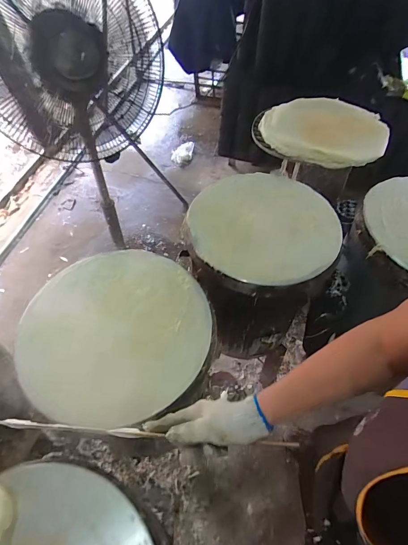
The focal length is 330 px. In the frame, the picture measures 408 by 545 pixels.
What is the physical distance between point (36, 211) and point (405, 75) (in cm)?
238.2

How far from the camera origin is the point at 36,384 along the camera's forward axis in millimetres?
618

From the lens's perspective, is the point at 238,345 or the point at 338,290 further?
the point at 238,345

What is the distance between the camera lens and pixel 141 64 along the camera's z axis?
1.065 metres

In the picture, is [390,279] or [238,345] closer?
[390,279]

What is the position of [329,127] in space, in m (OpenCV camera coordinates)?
(0.429, -0.494, 1.135)

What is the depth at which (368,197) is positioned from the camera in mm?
928

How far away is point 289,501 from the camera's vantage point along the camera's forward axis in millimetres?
1183

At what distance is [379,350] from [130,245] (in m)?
1.682

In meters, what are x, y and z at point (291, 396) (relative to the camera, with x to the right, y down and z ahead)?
(0.121, 0.172, 0.462)

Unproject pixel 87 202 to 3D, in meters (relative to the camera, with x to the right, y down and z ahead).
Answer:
(-0.795, -0.474, 2.266)

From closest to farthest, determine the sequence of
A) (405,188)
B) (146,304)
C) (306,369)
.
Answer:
1. (306,369)
2. (146,304)
3. (405,188)

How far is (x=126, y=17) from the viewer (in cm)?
88.0

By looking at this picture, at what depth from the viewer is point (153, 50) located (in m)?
1.019

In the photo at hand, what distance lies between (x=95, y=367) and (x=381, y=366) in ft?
1.611

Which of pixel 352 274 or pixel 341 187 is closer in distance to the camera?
pixel 352 274

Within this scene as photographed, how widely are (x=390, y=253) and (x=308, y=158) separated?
382 millimetres

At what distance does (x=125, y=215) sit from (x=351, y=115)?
4.520 ft

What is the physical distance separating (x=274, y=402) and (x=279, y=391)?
0.017m

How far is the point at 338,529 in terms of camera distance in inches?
16.48

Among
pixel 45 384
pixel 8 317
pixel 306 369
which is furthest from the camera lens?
pixel 8 317

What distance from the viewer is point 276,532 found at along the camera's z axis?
1135 millimetres

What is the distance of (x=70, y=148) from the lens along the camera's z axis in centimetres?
241.6
